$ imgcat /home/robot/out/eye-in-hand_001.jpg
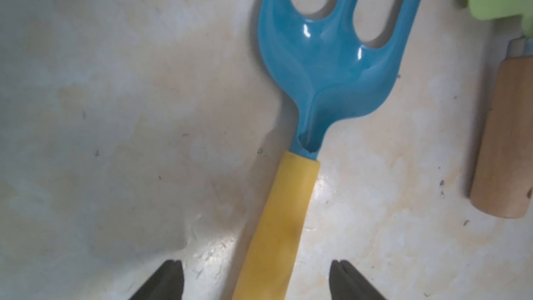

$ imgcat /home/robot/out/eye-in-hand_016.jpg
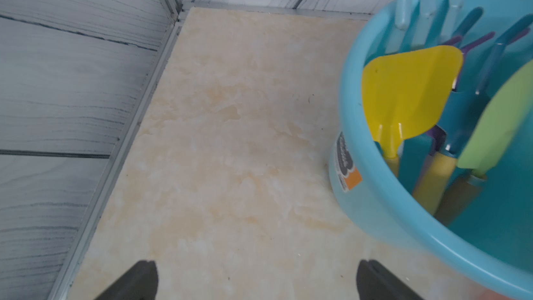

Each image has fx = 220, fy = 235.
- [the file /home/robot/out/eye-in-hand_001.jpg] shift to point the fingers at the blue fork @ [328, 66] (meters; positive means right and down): +0.03, -0.07
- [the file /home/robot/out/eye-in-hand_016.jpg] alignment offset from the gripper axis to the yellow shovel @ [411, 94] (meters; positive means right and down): +0.13, -0.04
